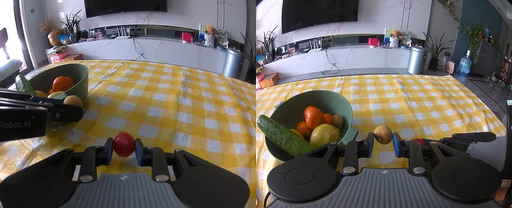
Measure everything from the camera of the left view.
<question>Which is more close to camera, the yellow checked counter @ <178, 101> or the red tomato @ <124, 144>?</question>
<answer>The red tomato</answer>
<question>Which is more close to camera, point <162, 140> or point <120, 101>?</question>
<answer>Point <162, 140></answer>
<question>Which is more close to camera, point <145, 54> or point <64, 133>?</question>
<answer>Point <64, 133></answer>
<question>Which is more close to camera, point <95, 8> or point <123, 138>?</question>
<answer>Point <123, 138></answer>
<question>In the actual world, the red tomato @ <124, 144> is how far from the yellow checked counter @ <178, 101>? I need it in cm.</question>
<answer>Approximately 20.2 cm</answer>
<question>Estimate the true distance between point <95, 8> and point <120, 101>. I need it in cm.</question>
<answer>Approximately 192.0 cm</answer>
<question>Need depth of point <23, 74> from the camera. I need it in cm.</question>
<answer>Approximately 198.5 cm</answer>
